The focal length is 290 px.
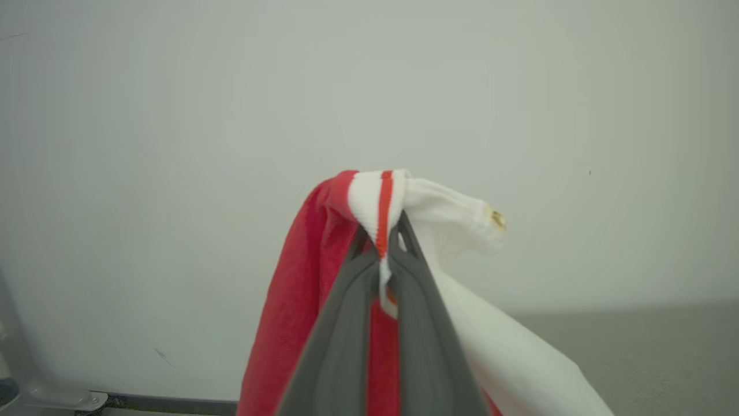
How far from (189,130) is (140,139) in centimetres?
9.7

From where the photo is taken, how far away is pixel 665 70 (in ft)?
1.38

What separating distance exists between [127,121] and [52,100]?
14.6 centimetres

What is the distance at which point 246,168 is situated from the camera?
505mm

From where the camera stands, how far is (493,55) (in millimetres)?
428

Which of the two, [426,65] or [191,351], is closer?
[426,65]

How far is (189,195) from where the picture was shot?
526 mm

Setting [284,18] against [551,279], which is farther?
[551,279]

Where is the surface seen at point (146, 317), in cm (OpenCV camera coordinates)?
(-49.3, 25.0, 61.5)

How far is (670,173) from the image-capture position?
471 mm

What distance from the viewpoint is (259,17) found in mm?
427

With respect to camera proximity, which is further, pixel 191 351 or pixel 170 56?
pixel 191 351

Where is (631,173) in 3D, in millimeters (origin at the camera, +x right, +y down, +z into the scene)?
(447, -54, 474)

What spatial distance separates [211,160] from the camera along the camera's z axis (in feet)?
1.65

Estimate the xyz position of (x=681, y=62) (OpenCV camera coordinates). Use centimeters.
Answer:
(48.2, -22.0, 41.4)

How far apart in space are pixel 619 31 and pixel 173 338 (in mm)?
1013

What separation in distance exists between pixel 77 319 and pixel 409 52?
0.90 meters

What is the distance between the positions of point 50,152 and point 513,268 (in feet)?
2.96

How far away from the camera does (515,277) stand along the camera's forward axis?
54.7 centimetres

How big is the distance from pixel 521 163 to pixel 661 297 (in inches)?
16.28

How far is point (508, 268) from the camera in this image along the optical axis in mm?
541
